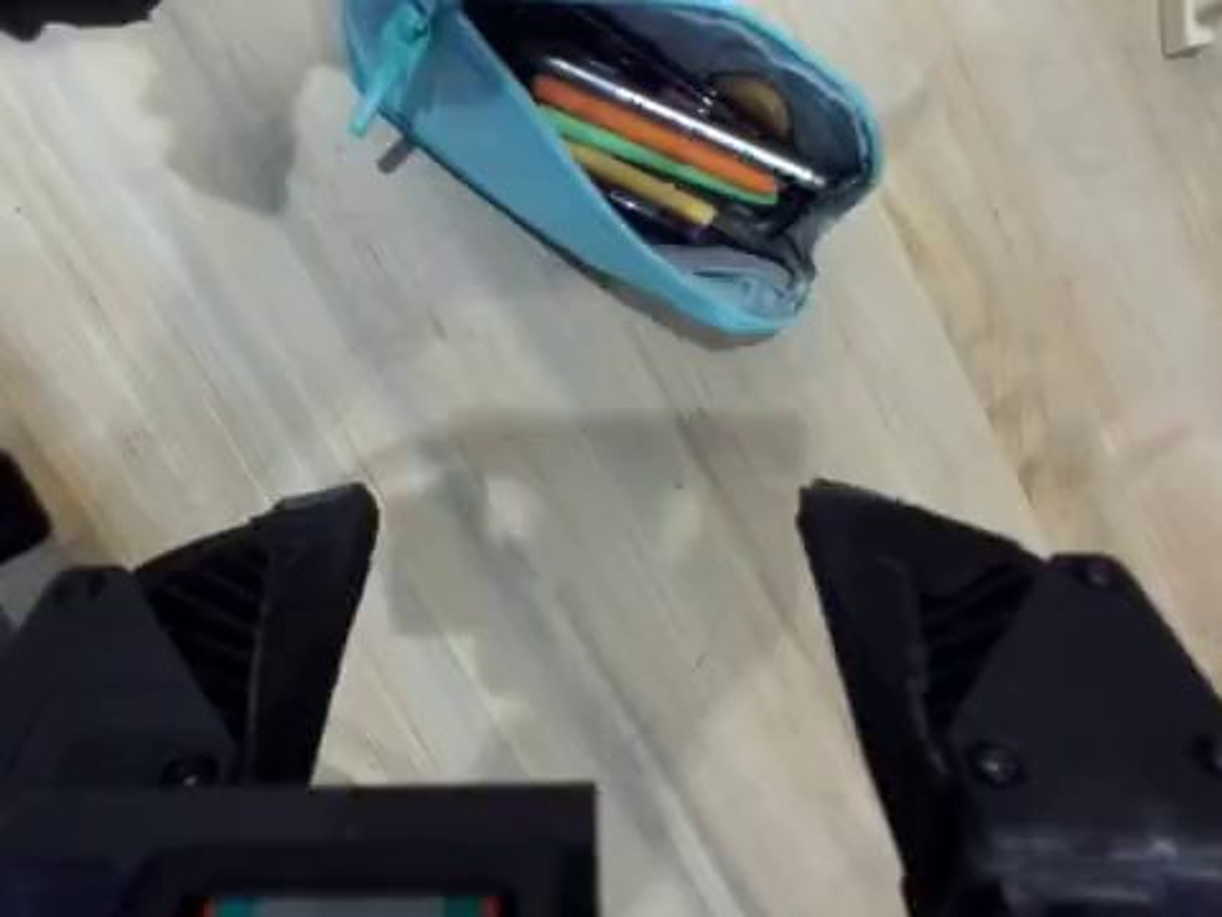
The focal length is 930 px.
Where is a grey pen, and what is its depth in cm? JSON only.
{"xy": [777, 161], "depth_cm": 39.7}
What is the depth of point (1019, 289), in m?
0.45
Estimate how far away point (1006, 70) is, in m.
0.44
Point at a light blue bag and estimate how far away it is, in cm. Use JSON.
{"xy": [436, 80], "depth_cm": 36.0}
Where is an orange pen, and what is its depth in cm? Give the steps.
Pixel: (579, 103)
Edge pixels: (534, 84), (777, 189)
Apparent size = sqrt((777 - 534)^2 + (189 - 84)^2) = 265 px
Real size ≈ 11.3 cm
Distance from the camera = focal length * real size / apparent size = 930 * 11.3 / 265 = 39.7 cm
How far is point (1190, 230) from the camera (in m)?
0.46
